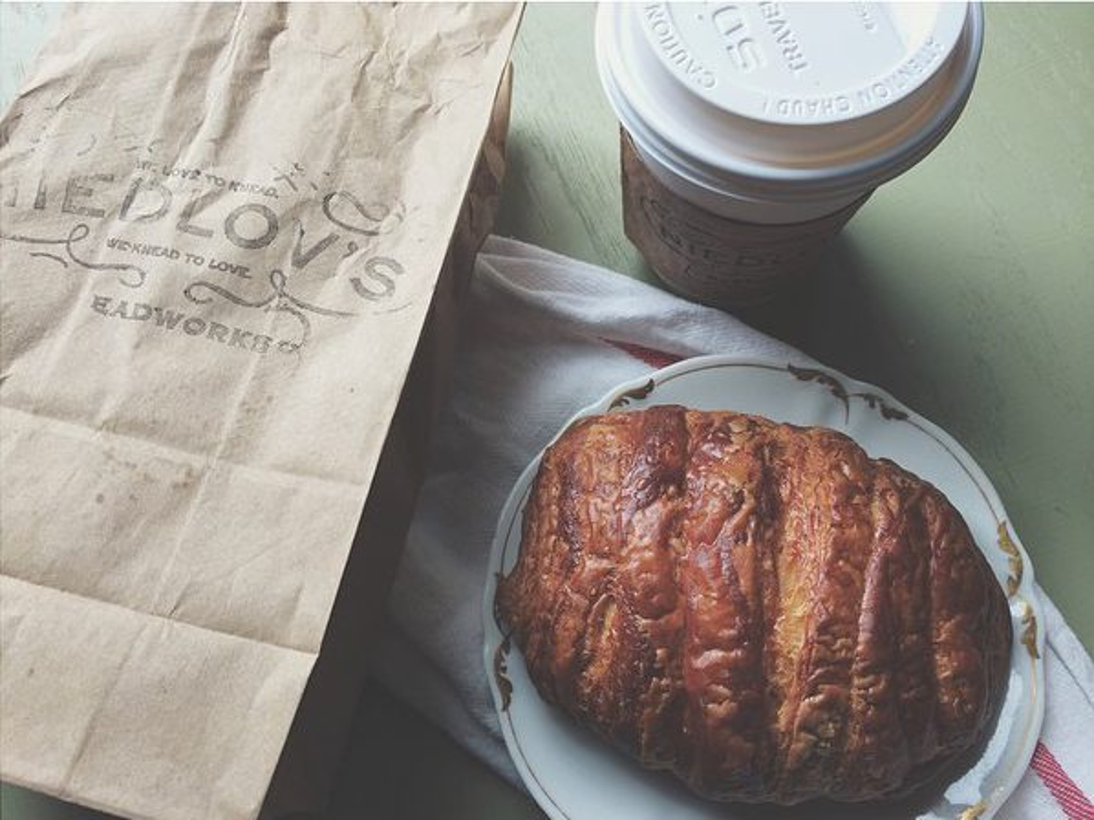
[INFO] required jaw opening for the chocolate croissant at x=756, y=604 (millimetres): 105
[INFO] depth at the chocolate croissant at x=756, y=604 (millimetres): 433
